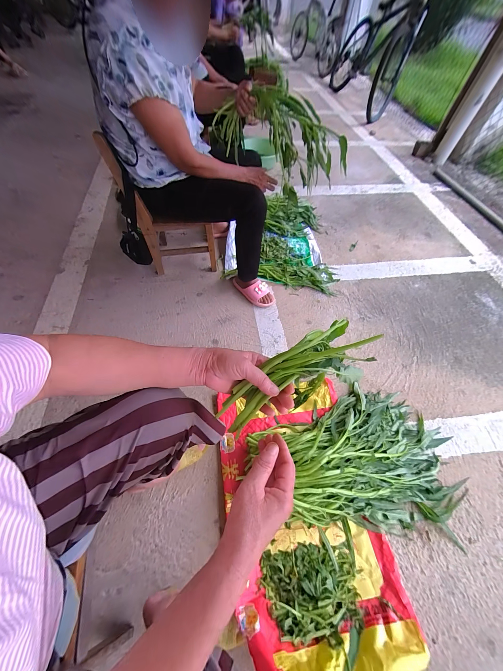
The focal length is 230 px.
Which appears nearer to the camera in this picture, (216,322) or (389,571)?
(389,571)

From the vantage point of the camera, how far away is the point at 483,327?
1.058 metres

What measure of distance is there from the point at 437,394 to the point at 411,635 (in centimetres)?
68.2

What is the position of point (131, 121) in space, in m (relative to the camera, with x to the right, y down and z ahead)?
(-0.315, -0.559, 0.609)

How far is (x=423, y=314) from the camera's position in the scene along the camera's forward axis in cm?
107.9

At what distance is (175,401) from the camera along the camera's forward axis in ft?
1.164

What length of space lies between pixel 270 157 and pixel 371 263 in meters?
0.876

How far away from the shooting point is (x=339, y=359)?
375 millimetres

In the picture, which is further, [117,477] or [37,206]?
[37,206]

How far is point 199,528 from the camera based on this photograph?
647 mm

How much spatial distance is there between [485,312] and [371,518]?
3.573 feet

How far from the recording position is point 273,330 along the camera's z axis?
0.996 meters

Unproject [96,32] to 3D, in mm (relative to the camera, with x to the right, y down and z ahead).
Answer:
(-345, -674, 517)

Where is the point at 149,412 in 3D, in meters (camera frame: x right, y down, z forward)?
(-0.146, 0.110, 0.333)

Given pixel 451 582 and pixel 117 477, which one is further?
pixel 451 582

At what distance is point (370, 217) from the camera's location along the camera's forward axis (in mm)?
1403

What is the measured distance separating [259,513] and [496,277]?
1.673 meters

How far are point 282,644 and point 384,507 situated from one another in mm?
400

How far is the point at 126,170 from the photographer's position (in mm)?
752

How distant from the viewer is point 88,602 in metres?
0.572

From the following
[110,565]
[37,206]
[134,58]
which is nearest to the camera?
[134,58]

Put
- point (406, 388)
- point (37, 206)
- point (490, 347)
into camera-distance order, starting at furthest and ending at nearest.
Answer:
point (37, 206) > point (490, 347) > point (406, 388)

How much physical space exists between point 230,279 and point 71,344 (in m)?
0.855
